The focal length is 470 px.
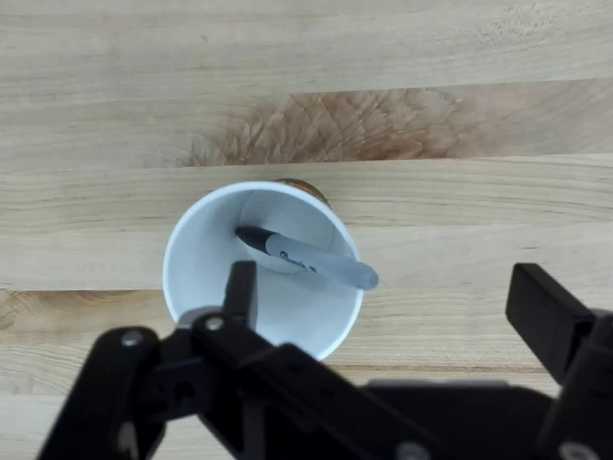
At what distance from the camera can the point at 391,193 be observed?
0.978ft

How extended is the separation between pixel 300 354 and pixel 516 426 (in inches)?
1.65

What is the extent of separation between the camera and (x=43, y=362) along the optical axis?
34.8 cm

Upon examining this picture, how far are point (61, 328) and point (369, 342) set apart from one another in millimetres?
224

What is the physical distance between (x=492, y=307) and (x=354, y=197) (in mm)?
118

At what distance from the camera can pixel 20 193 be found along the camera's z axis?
1.034 ft

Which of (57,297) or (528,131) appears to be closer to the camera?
(528,131)

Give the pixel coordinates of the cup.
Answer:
[303, 317]

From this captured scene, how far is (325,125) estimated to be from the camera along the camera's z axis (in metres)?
0.29

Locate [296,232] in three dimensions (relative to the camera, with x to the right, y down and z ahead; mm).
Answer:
(-7, 2, 301)

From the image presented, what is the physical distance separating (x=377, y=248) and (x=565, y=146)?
127mm

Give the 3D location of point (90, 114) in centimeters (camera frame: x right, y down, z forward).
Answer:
(-13.8, -7.4, 29.8)

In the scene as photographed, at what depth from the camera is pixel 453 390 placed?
96 millimetres

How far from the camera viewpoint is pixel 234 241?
28.7 centimetres

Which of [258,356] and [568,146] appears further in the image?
[568,146]

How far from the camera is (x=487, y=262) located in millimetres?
306

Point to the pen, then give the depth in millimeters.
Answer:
(310, 255), 213 millimeters

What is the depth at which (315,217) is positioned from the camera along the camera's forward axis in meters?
0.29
